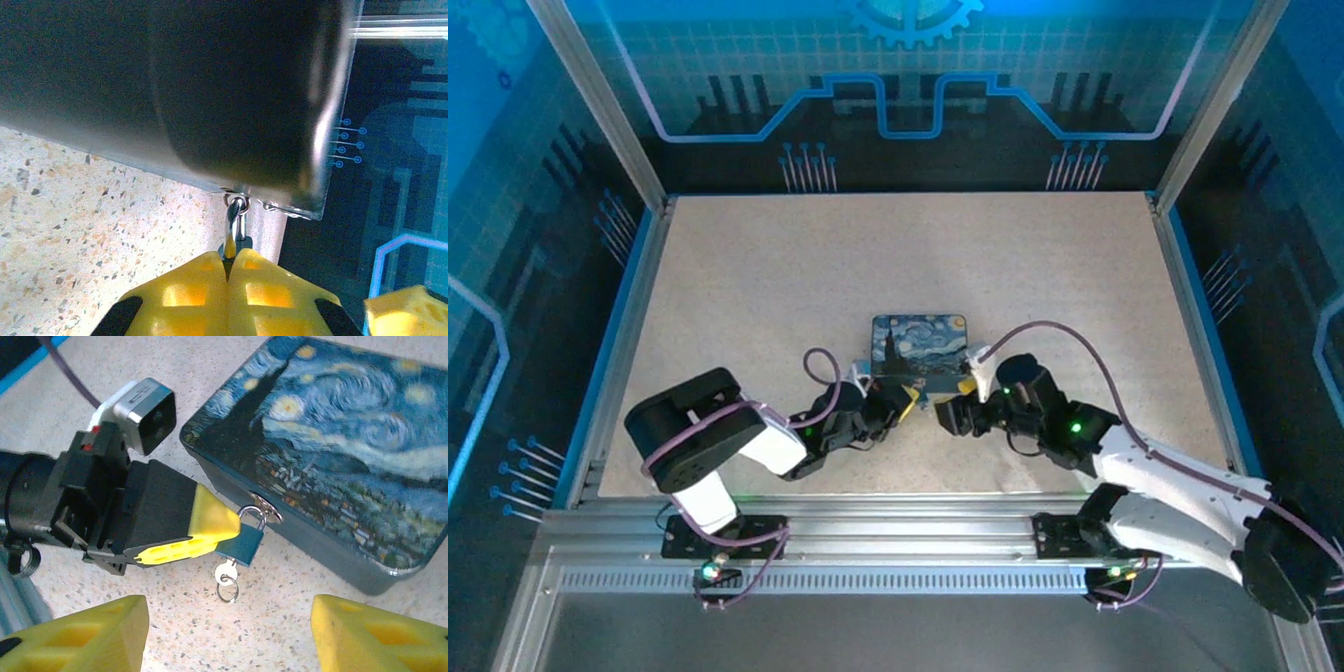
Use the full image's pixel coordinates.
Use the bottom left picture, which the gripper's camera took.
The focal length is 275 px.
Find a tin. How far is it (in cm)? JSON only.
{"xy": [336, 441], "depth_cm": 16.5}
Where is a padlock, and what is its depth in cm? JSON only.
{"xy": [248, 543], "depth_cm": 17.5}
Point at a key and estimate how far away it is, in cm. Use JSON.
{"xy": [225, 573], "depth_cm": 17.5}
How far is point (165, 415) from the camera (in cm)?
20.7
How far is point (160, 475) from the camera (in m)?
0.17
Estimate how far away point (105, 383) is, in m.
0.41
